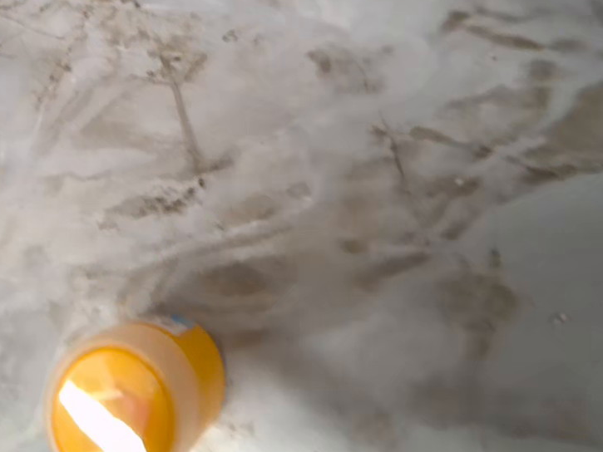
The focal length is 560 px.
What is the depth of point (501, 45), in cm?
13.5
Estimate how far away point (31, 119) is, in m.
0.167
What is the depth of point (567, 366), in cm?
12.8
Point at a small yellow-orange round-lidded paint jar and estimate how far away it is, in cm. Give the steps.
Position in the image: (137, 383)
Edge pixels: (70, 349), (189, 448)
Span in pixels = sqrt((189 - 70)^2 + (448 - 349)^2) = 155 px
Real span ≈ 3.3 cm
Distance from the camera = focal length * real span / span in pixels = 560 * 3.3 / 155 = 11.9 cm
